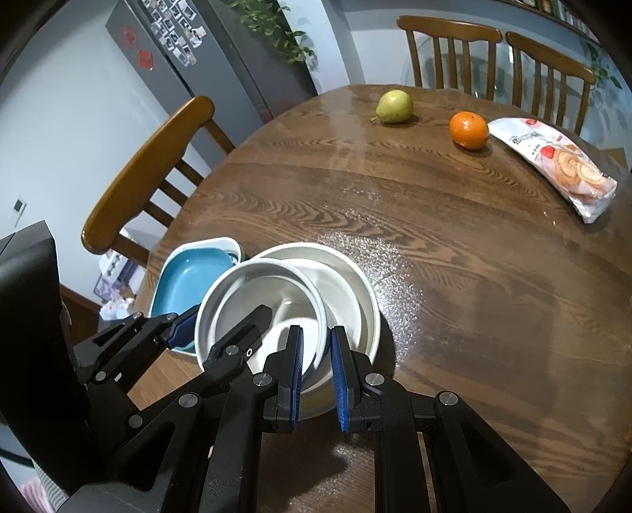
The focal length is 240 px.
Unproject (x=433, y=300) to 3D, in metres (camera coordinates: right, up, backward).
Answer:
(0.110, -0.027, -0.204)

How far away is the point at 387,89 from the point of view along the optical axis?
1.349ft

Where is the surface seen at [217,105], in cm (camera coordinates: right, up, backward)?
(-51.0, 87.7, -100.2)

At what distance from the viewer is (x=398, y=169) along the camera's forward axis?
0.949ft

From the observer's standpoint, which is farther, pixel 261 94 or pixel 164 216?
pixel 261 94

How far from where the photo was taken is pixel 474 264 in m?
0.20

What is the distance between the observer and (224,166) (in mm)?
437

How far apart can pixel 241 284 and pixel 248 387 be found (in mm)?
85

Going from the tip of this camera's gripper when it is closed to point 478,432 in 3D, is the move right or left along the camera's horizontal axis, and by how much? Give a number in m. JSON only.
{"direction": "right", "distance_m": 0.050}

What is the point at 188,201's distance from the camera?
0.42 m

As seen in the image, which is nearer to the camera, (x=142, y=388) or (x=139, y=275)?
(x=142, y=388)

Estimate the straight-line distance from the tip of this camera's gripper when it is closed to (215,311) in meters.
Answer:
0.07

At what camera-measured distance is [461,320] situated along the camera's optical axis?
7.35 inches

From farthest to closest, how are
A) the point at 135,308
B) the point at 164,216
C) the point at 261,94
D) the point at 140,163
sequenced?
the point at 261,94, the point at 164,216, the point at 140,163, the point at 135,308

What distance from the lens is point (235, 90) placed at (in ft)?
2.86

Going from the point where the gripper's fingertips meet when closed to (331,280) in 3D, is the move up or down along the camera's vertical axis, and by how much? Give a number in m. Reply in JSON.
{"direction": "up", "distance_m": 0.030}

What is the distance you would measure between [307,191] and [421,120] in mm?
241

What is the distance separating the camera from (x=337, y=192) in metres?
0.30

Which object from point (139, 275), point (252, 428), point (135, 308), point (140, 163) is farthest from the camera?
point (139, 275)

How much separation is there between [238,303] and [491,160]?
1.187ft

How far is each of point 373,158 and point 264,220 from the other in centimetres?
17.7

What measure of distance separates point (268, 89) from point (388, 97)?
3.148 ft

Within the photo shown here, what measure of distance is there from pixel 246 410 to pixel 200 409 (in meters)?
0.02

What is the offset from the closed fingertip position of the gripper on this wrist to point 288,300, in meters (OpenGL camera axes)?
(-0.018, 0.016, -0.033)

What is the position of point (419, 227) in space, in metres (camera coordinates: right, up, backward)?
(0.114, 0.046, -0.242)

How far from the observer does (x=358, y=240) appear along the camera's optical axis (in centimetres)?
25.8

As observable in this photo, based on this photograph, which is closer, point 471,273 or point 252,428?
point 252,428
